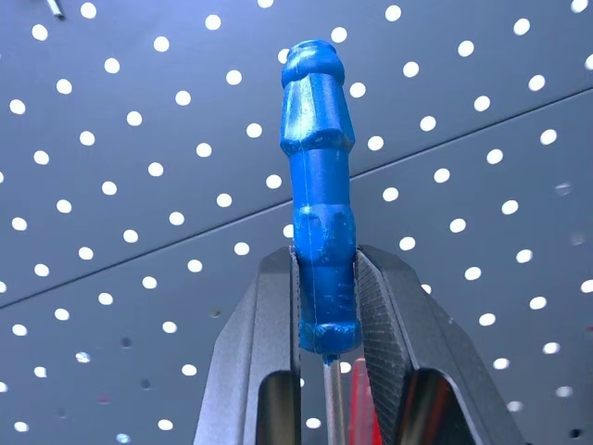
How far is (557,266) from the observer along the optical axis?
6.20 inches

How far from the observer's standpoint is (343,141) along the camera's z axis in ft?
0.323

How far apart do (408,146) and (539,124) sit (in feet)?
0.181

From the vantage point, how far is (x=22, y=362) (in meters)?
0.180

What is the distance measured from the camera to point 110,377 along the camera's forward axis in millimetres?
178

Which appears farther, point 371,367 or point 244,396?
point 371,367

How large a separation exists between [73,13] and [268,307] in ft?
0.544

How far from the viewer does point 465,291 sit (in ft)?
0.530

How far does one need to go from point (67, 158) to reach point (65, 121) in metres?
0.016

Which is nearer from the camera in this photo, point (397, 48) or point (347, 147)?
point (347, 147)

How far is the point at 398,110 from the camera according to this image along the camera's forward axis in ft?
0.507

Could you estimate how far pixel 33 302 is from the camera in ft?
0.575

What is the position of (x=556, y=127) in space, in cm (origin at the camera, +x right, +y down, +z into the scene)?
(10.8, -4.0, 15.0)

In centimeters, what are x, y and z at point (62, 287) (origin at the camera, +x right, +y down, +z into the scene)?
(-11.1, 3.1, 17.3)

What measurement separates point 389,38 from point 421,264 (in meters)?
0.097

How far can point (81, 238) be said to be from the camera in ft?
0.557

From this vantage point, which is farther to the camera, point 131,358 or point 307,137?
point 131,358

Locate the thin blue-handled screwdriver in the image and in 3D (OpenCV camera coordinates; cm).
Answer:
[319, 222], at (0.6, 0.0, 9.5)
